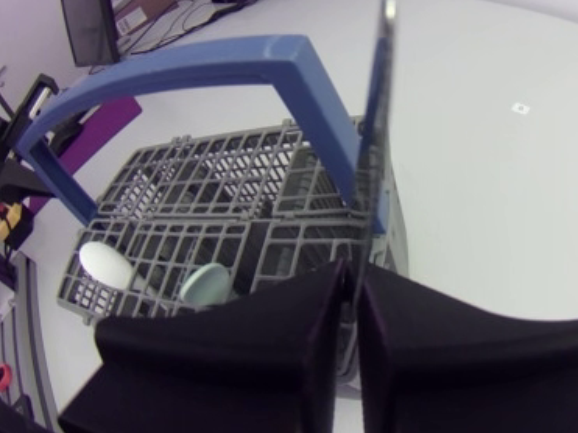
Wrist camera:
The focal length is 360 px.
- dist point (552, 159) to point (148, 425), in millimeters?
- Straight line: 344 millimeters.
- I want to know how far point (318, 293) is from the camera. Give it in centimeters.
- I'd estimate 7.6 centimeters.
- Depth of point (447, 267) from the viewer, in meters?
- About 0.248 meters from the camera.
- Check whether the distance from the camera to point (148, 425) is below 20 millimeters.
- no
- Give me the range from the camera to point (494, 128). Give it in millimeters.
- Roughly 304 millimeters.
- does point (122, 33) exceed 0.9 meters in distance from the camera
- yes
